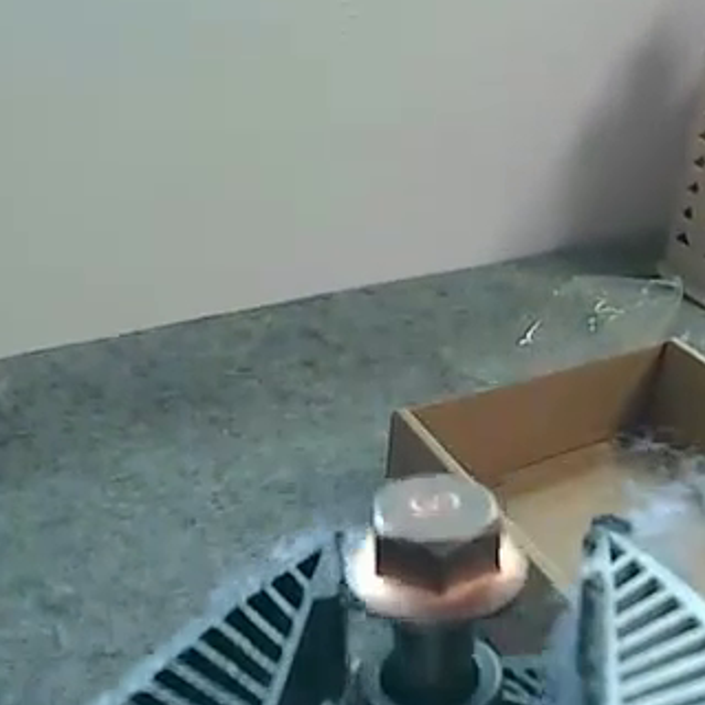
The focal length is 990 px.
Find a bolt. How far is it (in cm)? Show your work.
Pixel: (437, 518)
Endpoints: (375, 534), (499, 534)
Size in pixels = 499 - 375 = 124 px
Real size ≈ 1.4 cm
Depth = focal length × real size / size in pixels = 990 × 1.4 / 124 = 11.2 cm
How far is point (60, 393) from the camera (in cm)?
46.6
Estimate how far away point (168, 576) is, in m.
0.37
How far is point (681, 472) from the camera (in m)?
0.45
